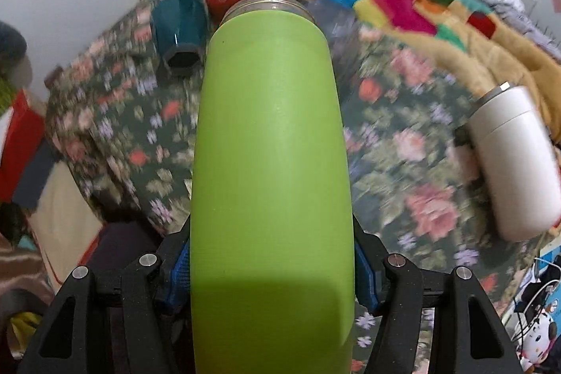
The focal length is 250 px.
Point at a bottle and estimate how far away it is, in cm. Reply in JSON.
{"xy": [272, 283], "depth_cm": 6.6}
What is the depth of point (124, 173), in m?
0.22
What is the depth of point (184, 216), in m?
0.20
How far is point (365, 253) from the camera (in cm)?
8.0
